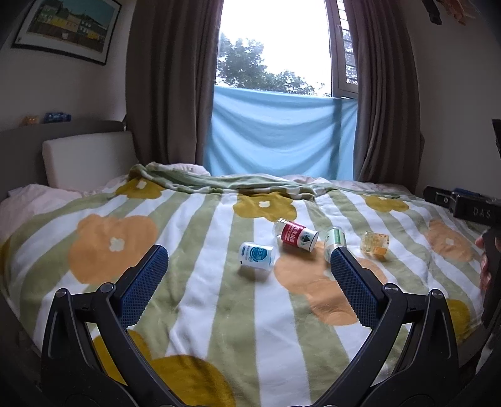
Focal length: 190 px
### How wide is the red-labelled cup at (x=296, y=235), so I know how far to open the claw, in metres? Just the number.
0.06

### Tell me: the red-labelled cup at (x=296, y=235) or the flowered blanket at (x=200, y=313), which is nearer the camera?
flowered blanket

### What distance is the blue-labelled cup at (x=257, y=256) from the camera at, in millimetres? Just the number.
402

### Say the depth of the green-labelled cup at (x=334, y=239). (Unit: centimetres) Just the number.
44

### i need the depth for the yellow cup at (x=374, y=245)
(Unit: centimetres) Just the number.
44

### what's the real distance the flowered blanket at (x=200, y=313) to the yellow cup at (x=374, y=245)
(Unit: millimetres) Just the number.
460

